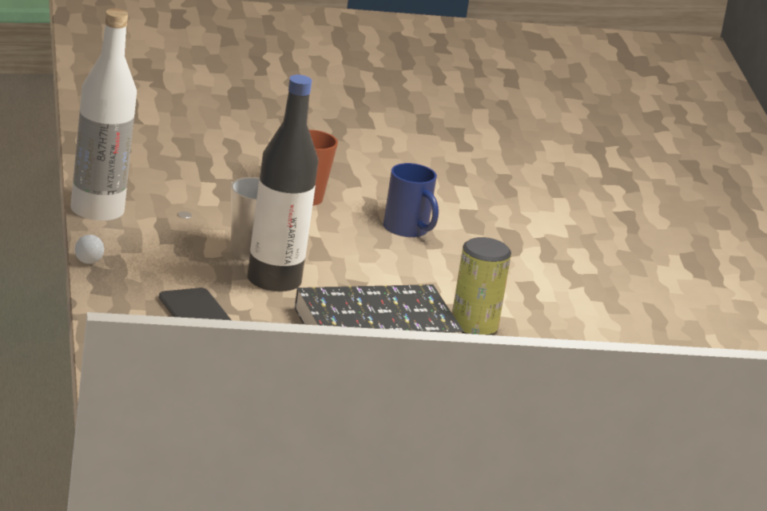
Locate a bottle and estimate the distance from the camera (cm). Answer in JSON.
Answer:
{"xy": [105, 128], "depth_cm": 403.3}

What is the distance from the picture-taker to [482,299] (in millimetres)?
3908

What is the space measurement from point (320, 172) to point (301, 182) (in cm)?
29.5

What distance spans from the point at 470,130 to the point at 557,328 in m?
0.635

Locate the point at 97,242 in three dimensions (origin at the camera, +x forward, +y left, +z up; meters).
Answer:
(3.959, 0.388, 0.018)

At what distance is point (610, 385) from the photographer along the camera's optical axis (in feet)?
11.584

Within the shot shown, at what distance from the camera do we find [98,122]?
13.220 feet

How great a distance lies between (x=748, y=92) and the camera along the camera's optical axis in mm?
4834

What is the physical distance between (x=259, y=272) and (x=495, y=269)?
0.330 m

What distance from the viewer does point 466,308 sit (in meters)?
3.919

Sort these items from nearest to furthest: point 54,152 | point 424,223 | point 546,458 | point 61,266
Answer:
point 546,458, point 424,223, point 61,266, point 54,152

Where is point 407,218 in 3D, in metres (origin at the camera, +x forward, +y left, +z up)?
(4.166, -0.035, 0.053)

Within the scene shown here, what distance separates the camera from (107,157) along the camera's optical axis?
13.298 ft

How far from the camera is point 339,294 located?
3925 millimetres

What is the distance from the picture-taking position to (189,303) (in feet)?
12.785

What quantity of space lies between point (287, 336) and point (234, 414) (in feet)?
0.399

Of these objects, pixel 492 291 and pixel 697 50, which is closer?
pixel 492 291

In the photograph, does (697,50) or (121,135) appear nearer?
(121,135)
